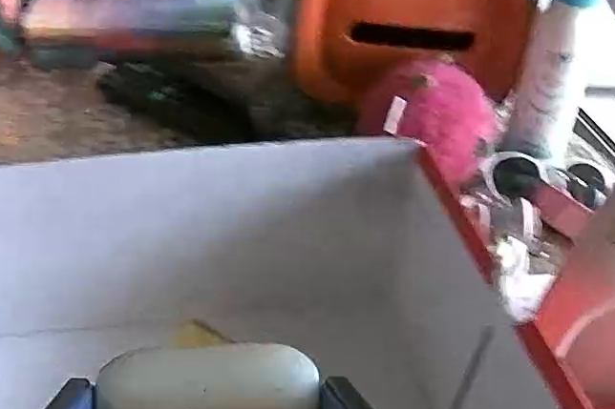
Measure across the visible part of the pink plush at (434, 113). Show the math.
Physical size ≈ 9.0 cm
Endpoints: (379, 79), (488, 146)
Size in pixels = √((488 − 379)² + (146 − 79)²) = 128 px
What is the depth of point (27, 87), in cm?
60.2
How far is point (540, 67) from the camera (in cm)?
47.2
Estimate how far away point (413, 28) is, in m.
0.505
